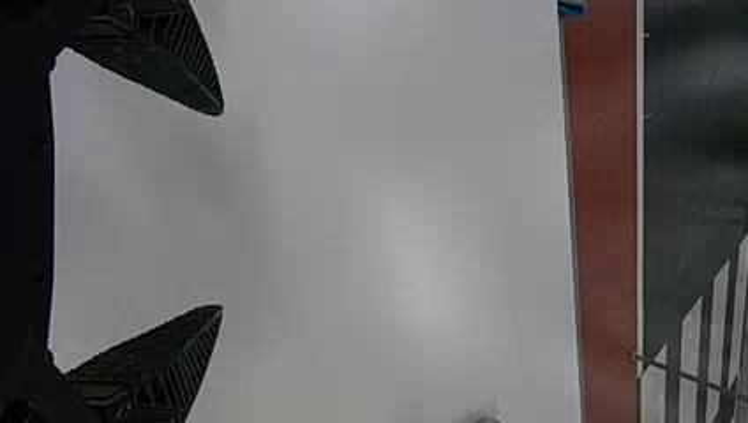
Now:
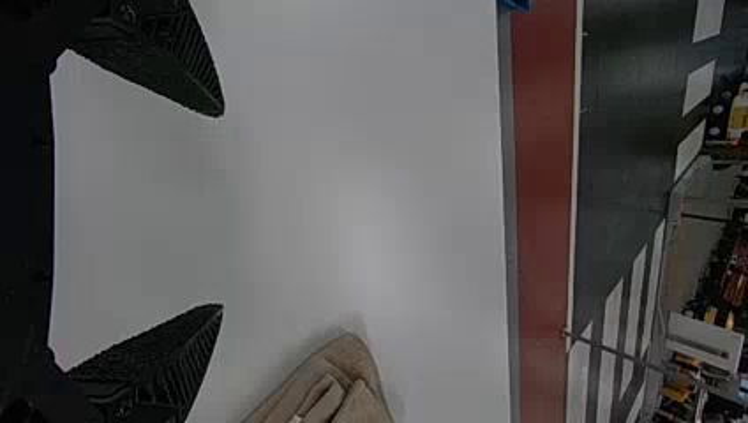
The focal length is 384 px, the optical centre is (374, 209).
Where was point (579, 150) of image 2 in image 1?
[644, 158]
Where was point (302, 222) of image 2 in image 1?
[366, 240]
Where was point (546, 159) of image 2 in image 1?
[606, 169]
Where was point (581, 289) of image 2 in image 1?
[652, 309]
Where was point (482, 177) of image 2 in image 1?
[547, 189]
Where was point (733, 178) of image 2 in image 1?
out of view
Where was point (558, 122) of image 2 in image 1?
[619, 129]
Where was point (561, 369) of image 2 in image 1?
[633, 396]
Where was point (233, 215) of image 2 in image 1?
[301, 234]
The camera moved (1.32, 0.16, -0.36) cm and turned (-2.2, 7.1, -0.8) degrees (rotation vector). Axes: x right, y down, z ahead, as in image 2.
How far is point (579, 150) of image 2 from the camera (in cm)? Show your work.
Match in image 1: (644, 158)
Lens distortion: small
Corrected for the turn = (644, 158) rotated by (2.2, -7.1, 0.8) degrees = (580, 150)
Parallax in x = 580 - 579 = 1 px, too small to triangulate
Depth by eye ≈ 281.4 cm
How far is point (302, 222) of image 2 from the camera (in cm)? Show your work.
Match in image 1: (366, 240)
Lens distortion: small
Corrected for the turn = (366, 240) rotated by (2.2, -7.1, 0.8) degrees = (318, 225)
Parallax in x = 318 - 302 = 16 px
Pixels from centre = 318 - 374 = -56 px
Depth = (focal length × move right - pixels from centre × move ahead) / parallax = (384 × 1.32 - (-56) × (-0.36)) / 16 = (506.88 - 20.16) / 16 = 486.72 / 16 = 30.4 cm
